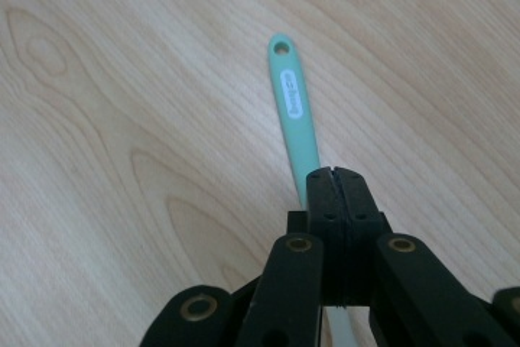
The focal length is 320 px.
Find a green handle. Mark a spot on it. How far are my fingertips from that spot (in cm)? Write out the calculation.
Where the fingertips would meet: at (330, 191), depth ≈ 11.2 cm
Green handle: at (292, 104), depth ≈ 14.8 cm
Ahead = object depth − fingertip depth = 14.8 − 11.2 = 3.6 cm
Right of the fingertips ≈ -1.5 cm
Down from the fingertips ≈ -3.9 cm
Total distance = √(ahead² + right² + down²) = √(3.6² + (-1.5)² + (-3.9)²) = 5.5 cm
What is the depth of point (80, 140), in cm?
14.7
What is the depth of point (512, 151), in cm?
15.5
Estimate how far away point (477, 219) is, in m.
0.149
